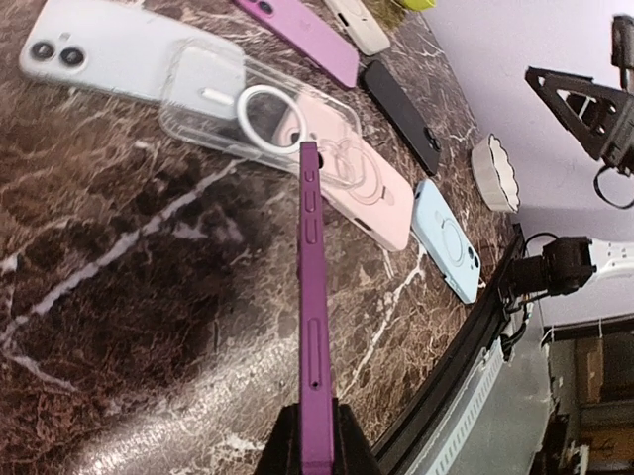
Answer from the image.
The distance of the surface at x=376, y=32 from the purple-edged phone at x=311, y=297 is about 40.2cm.
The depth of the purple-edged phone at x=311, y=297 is 9.3cm.
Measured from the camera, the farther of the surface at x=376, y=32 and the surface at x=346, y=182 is the surface at x=376, y=32.
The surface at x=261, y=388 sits 18.4cm from the camera.
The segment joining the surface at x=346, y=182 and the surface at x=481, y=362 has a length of 30.5cm.
